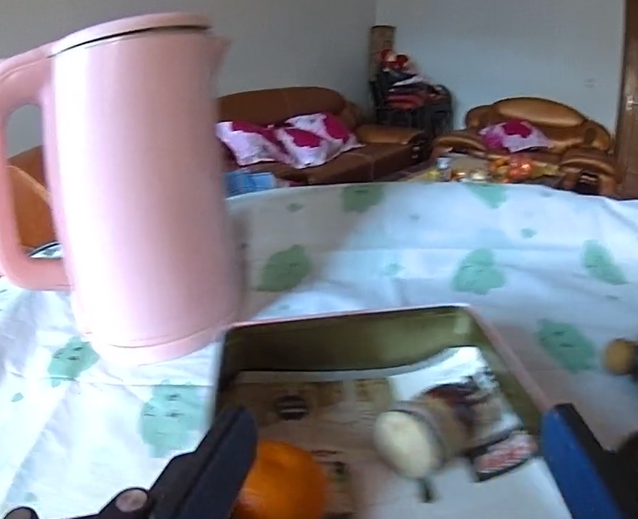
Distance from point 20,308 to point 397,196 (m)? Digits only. 0.38
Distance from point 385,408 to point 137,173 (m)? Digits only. 0.20
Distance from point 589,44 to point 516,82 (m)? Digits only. 0.85
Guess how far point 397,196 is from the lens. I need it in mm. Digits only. 434
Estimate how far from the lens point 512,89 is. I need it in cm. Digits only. 377
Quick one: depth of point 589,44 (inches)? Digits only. 126
